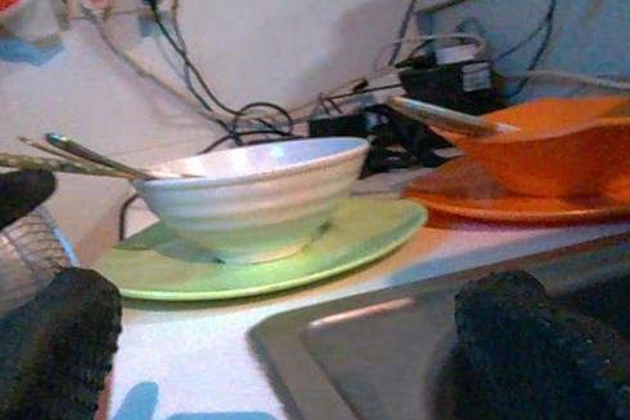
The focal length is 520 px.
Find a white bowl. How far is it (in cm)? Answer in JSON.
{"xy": [260, 200], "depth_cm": 28.4}
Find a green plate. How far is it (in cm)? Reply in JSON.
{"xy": [154, 266], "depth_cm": 36.6}
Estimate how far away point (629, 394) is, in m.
0.062
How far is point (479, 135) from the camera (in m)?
0.366
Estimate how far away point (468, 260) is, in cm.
30.5
